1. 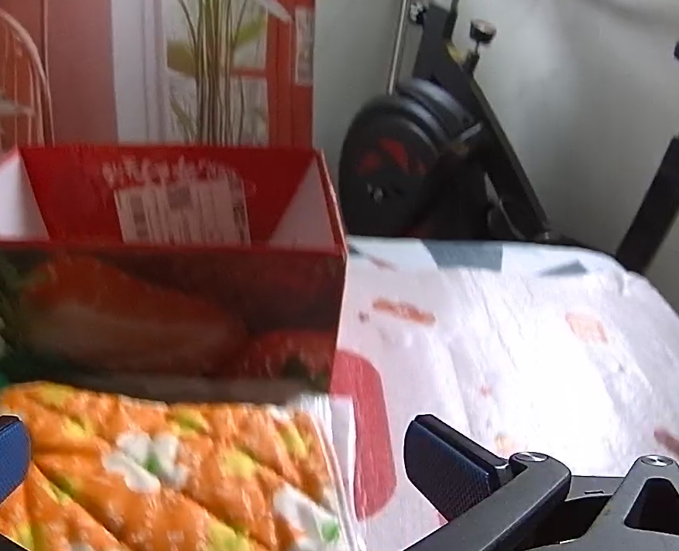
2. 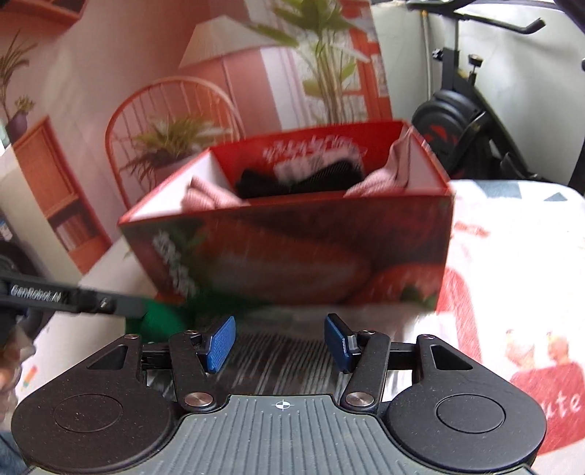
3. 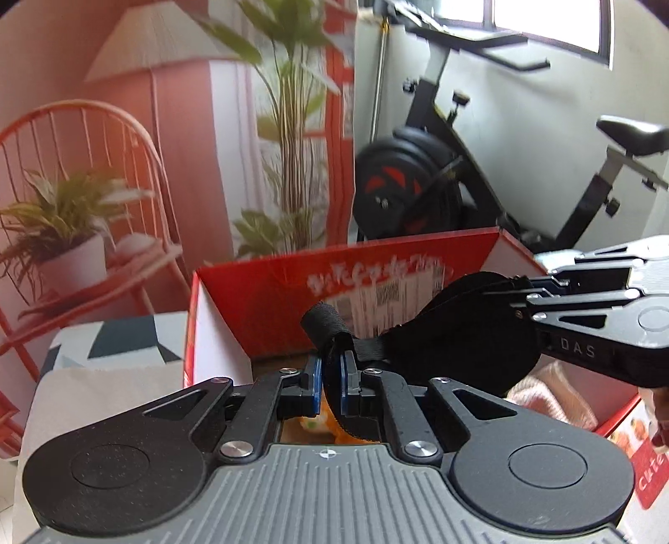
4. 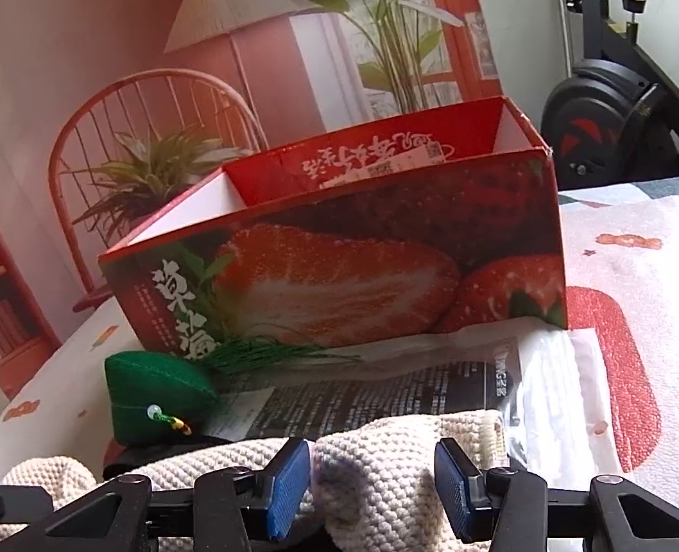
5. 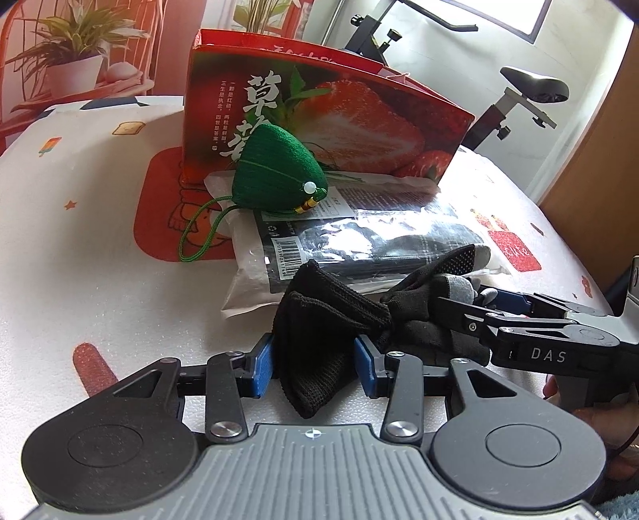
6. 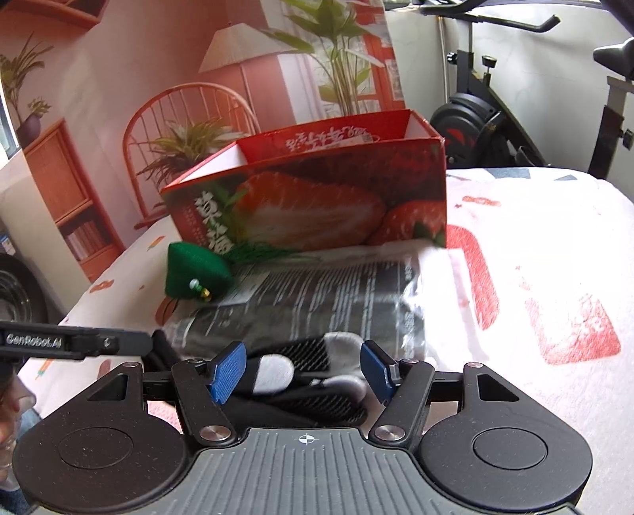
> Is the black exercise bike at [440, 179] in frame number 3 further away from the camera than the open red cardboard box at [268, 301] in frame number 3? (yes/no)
Yes.
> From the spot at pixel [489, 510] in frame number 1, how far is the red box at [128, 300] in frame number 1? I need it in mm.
Around 317 mm.
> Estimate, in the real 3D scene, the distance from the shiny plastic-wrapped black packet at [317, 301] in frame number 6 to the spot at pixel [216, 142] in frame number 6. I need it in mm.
Around 734 mm.
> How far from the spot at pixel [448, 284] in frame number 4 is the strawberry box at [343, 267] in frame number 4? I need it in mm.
Around 61 mm.
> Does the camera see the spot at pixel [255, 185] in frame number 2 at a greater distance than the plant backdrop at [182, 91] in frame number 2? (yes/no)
No.
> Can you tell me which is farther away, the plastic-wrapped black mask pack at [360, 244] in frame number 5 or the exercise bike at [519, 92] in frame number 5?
The exercise bike.
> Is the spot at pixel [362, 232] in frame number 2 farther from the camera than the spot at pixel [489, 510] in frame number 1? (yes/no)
Yes.
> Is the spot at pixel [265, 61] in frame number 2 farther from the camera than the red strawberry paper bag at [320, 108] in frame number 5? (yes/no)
Yes.
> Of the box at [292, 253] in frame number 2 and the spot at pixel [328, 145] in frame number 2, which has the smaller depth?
The box at [292, 253] in frame number 2.
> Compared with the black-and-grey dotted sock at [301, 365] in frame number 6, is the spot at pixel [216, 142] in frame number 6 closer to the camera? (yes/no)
No.
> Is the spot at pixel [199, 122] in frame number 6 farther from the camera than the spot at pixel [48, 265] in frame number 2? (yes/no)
No.
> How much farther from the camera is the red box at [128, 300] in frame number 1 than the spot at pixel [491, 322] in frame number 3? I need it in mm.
173 mm.
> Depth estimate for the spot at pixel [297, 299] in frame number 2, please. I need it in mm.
Around 243 mm.
